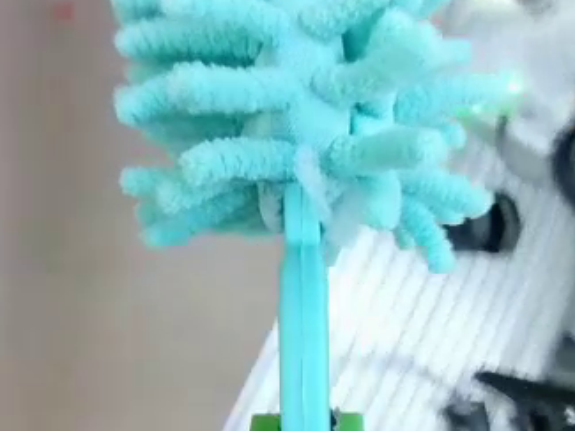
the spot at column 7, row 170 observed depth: 0.46 m
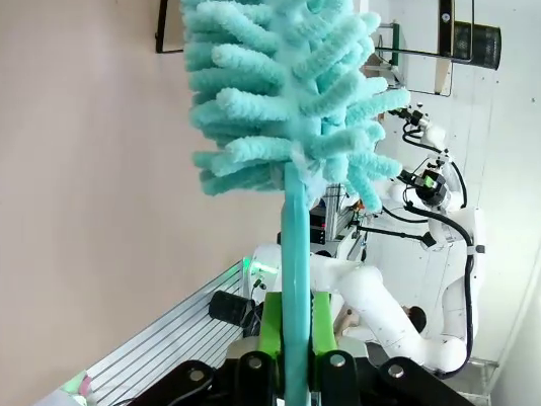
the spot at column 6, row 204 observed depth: 0.27 m
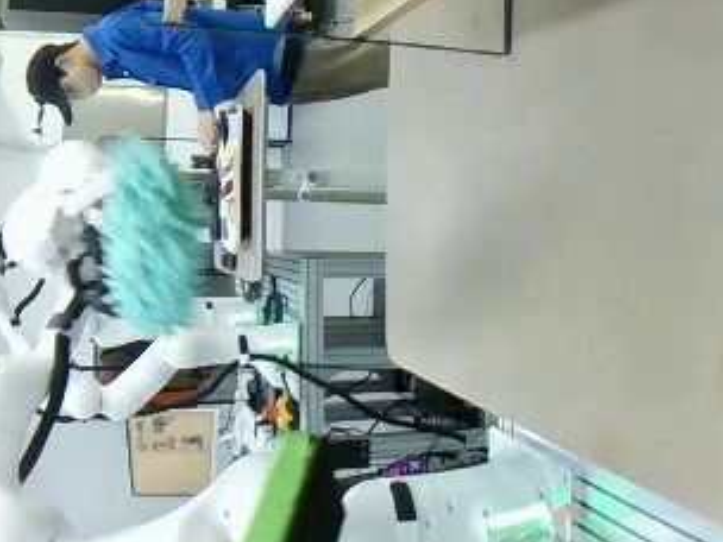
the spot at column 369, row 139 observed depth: 4.35 m
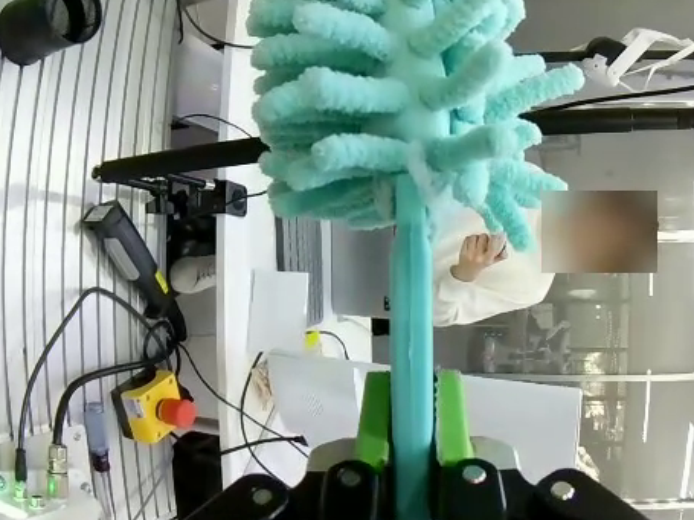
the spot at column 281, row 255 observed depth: 0.87 m
